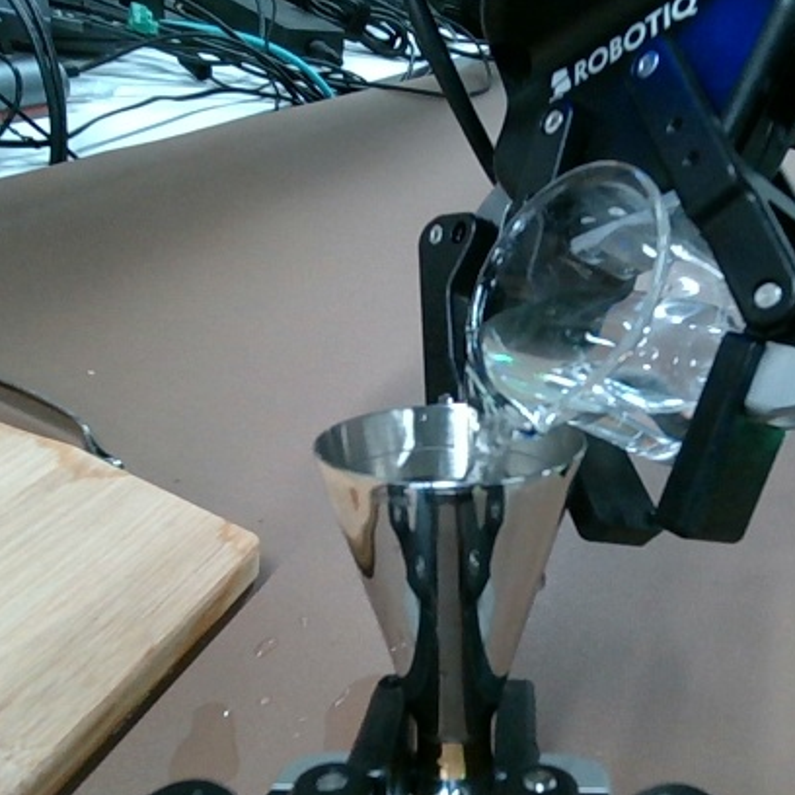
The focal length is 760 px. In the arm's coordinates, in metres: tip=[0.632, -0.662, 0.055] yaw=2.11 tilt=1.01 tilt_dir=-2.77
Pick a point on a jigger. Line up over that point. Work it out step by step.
Jigger: at (445, 529)
Spot straight below the gripper: (454, 724)
Gap right in the picture: about -0.014 m
Gap up in the picture: about -0.004 m
Picture right, in the arm's axes = (cos(yaw), sin(yaw)) = (cos(2.11), sin(2.11)) = (-0.513, 0.858)
Picture up, in the arm's axes = (-sin(yaw), cos(yaw)) = (-0.858, -0.513)
Move = gap right * picture right + gap up * picture up = -0.014 * (-0.513, 0.858) + (-0.004) * (-0.858, -0.513) = (0.011, -0.010) m
Goal = tip + move = (0.632, -0.662) + (0.011, -0.010) = (0.643, -0.672) m
Length of the move = sqrt(0.011^2 + (-0.010)^2) = 0.015 m
Already lined up (within 0.02 m)? 0.015 < 0.02, so yes
